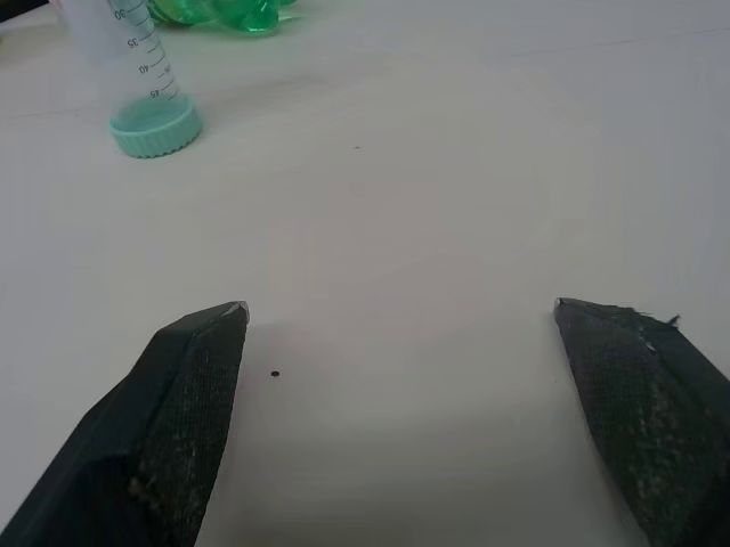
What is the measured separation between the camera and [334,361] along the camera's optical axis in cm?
9.8

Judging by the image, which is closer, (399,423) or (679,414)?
(679,414)

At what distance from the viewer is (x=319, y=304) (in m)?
0.110

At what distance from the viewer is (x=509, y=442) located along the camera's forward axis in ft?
0.283

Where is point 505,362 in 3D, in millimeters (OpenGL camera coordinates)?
(31, -19, -96)

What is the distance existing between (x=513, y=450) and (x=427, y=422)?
0.67 inches

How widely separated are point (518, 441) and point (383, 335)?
3.5 centimetres

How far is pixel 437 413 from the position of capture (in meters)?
0.090

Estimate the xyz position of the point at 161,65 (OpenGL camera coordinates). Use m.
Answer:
(-0.075, 0.079, -0.168)

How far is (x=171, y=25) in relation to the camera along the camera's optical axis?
0.280m

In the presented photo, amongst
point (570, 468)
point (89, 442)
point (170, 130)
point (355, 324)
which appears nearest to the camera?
point (89, 442)

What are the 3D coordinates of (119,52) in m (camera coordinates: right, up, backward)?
(-0.084, 0.078, -0.155)

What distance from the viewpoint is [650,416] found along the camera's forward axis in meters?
0.067

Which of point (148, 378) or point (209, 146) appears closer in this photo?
point (148, 378)

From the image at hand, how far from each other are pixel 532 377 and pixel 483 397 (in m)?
0.012

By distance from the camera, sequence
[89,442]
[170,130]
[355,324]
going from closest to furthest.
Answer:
[89,442]
[355,324]
[170,130]

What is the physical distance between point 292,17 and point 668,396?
28.1cm

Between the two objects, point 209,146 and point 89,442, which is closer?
point 89,442

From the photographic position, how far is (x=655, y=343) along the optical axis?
0.228 ft

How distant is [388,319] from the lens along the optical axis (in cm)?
10.6

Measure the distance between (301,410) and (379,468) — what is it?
0.75 inches

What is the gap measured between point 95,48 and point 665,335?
7.23 inches

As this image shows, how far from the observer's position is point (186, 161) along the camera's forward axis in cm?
17.1
